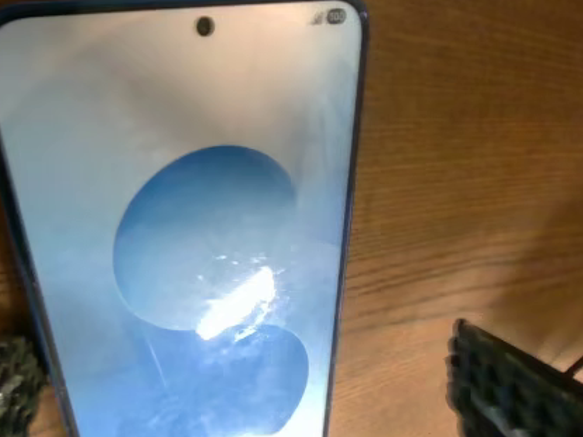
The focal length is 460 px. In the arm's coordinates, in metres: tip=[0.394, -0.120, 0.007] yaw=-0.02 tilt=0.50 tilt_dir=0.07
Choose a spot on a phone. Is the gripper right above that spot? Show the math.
Phone: at (169, 107)
Going straight down, the gripper lands at: (221, 321)
Error right in the picture ~ -0.010 m
Error up in the picture ~ 0.050 m
Picture right, in the arm's axes = (cos(yaw), sin(yaw)) = (cos(-0.02), sin(-0.02)) = (1.000, -0.020)
Picture up, in the arm's axes = (-sin(yaw), cos(yaw)) = (0.020, 1.000)
Move = error right * picture right + error up * picture up = -0.010 * (1.000, -0.020) + 0.050 * (0.020, 1.000) = (-0.009, 0.050) m
New position = tip + move = (0.394, -0.120) + (-0.009, 0.050) = (0.385, -0.070) m
Length of the move = sqrt((-0.009)**2 + 0.050**2) = 0.051 m
Lined up (within 0.02 m)? 0.051 >= 0.02, so no
